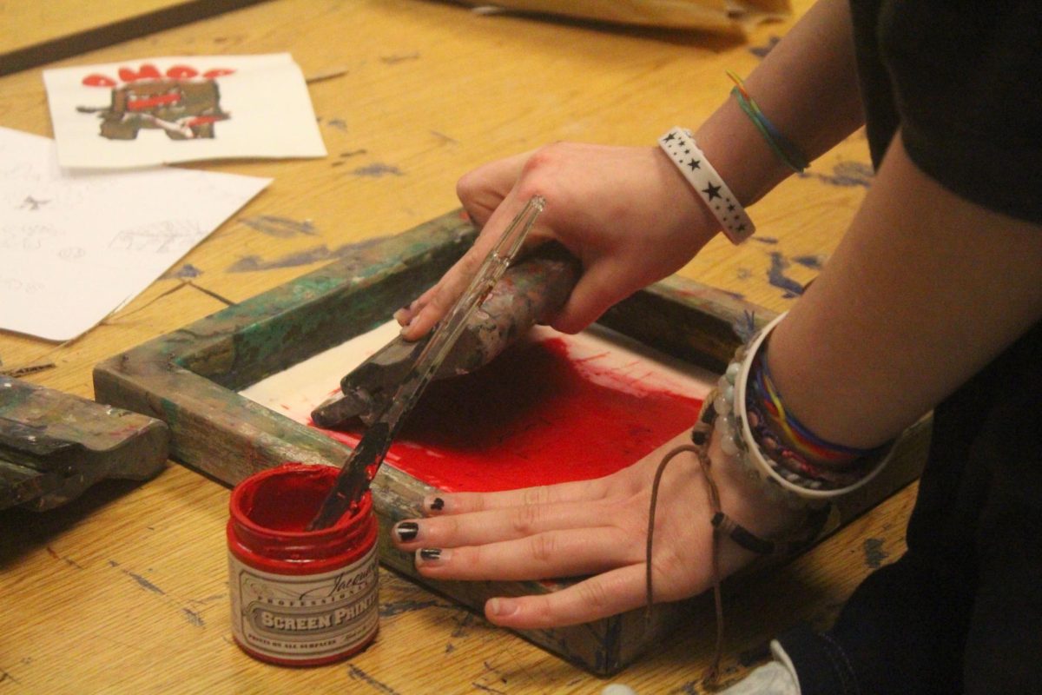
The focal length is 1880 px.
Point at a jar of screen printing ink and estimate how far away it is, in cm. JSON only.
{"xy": [300, 570], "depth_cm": 75.5}
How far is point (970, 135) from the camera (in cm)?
66.7
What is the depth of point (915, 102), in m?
0.678
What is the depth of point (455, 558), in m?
0.806
